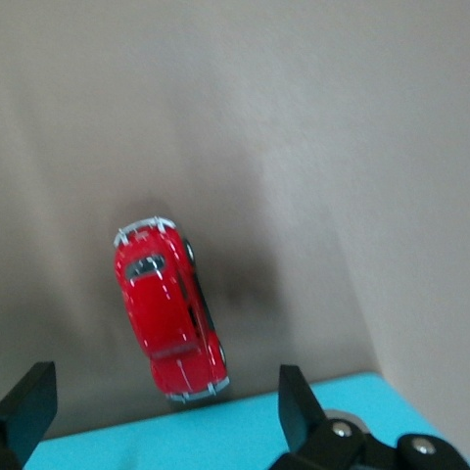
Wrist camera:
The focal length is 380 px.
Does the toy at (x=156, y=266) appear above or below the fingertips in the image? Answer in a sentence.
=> The toy at (x=156, y=266) appears above the fingertips in the image.
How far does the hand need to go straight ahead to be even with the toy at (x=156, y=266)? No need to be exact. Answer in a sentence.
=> Moving straight along its axis, the tool tip reaches the level of the toy at (x=156, y=266) after 6 cm.
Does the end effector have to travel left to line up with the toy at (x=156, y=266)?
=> yes
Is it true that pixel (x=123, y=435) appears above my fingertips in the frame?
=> No.
